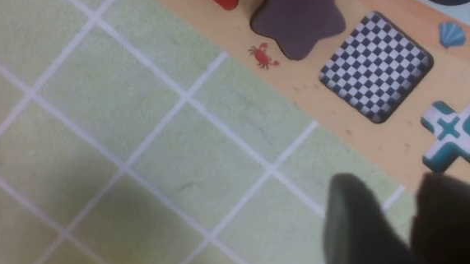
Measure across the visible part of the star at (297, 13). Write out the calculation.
Actual size ≈ 3.7 cm
Opposite edges: (253, 13), (342, 15)
Size in the image = √((342 − 253)² + (15 − 13)²) = 89 px
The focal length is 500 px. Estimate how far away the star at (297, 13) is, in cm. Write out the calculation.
Depth = focal length × actual size / size in the image = 500 × 3.7 / 89 = 20.8 cm
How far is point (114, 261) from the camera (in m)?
0.229
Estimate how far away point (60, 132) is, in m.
0.217
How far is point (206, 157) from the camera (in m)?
0.220
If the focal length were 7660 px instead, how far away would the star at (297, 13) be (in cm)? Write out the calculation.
Depth = focal length × actual size / size in the image = 7660 × 3.7 / 89 = 318.4 cm
